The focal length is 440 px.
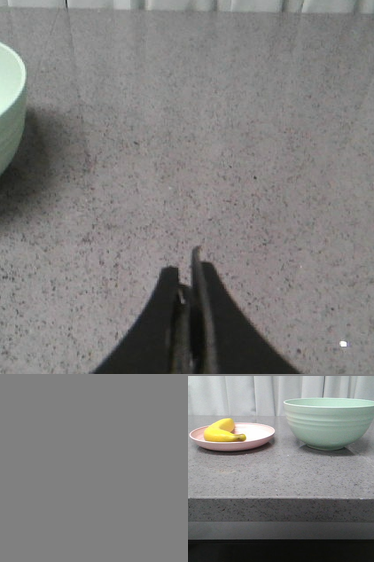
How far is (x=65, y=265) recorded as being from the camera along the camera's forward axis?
0.330 m

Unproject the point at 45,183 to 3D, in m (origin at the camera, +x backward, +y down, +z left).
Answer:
(-0.394, -0.004, 0.128)

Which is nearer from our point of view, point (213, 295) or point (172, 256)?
point (213, 295)

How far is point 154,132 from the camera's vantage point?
463mm

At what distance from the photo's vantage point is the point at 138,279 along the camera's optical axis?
0.325 m

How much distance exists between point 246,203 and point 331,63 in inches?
12.42

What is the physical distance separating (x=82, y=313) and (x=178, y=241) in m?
0.093

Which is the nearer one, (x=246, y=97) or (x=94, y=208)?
(x=94, y=208)

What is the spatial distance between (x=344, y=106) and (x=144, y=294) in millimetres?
347

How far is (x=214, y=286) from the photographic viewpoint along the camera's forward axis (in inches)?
3.92

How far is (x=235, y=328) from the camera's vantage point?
8.2 centimetres

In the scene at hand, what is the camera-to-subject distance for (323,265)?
346 mm

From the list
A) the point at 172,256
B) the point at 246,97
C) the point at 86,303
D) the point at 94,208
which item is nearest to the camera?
the point at 86,303

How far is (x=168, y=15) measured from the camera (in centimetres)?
69.8

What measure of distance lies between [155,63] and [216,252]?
0.322 meters

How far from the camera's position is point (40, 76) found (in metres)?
0.532

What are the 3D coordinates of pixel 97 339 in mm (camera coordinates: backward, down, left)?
(-290, 100, 59)

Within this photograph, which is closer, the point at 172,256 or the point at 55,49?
the point at 172,256

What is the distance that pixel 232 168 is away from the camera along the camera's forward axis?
0.426 metres

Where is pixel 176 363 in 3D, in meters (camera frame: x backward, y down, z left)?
(-0.075, 0.030, 0.002)

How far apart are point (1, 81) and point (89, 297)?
0.701ft

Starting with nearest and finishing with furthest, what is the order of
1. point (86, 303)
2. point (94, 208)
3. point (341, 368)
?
point (341, 368)
point (86, 303)
point (94, 208)

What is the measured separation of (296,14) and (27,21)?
1.408 ft
